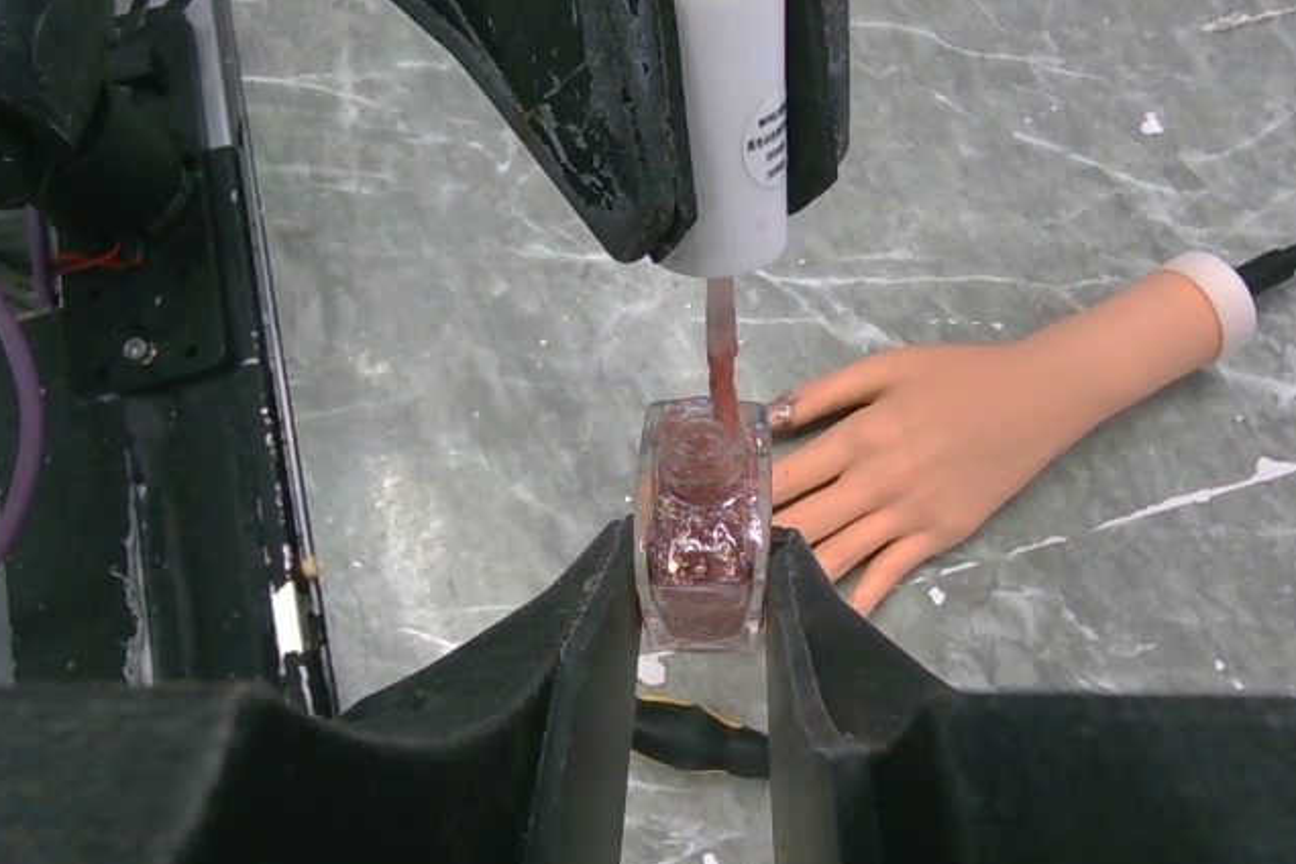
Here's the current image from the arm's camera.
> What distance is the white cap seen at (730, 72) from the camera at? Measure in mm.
83 mm
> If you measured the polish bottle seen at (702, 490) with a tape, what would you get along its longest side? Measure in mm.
42 mm
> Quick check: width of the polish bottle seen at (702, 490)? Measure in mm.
20 mm
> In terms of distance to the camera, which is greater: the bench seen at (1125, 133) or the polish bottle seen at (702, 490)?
the bench
